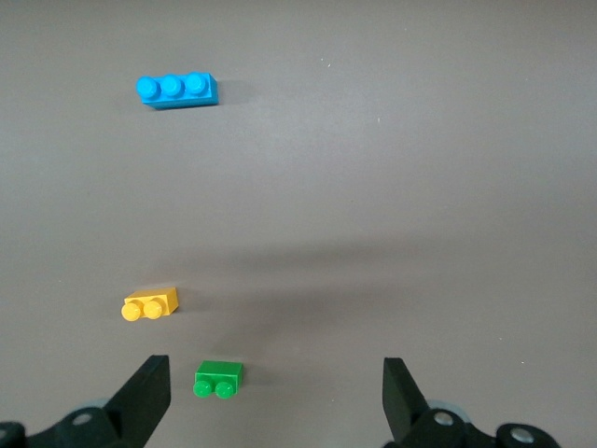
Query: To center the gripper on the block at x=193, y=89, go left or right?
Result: Left
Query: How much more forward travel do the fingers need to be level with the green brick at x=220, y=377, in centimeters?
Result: Approximately 34.7cm
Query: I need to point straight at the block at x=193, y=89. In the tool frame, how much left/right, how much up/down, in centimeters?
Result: 12.8cm to the left, 21.3cm up
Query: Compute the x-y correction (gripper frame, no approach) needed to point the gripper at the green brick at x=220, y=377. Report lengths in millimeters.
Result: 108mm to the left, 187mm down
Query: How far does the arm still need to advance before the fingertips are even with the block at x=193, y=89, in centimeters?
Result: Approximately 31.5cm
